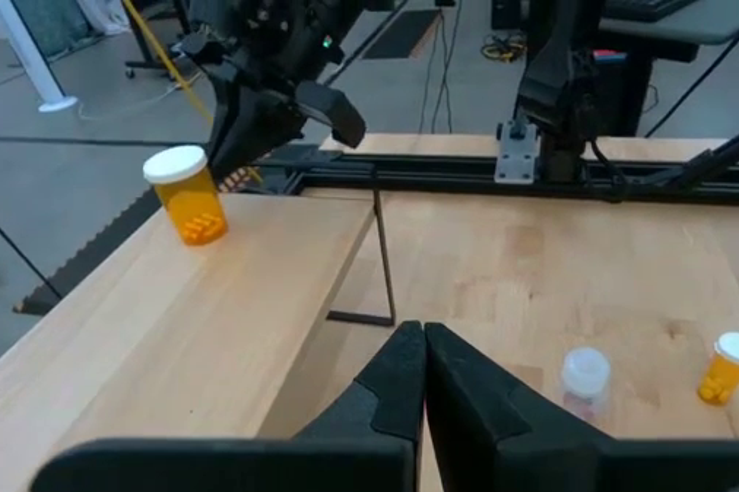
1. Which way should the white bottle at (586,367) slide to reach the nearer side edge of the photo, left or right?
(A) right
(B) left
A
2. Stitching this image onto the left end of a panorama, would the orange medicine bottle at (738,351) sit nearer the stitch line than the far edge?
(A) yes
(B) no
A
3. If the picture were mirrored vertically, on which side of the orange medicine bottle at (738,351) would the white bottle at (586,367) show up, left or right?
(A) right
(B) left
B
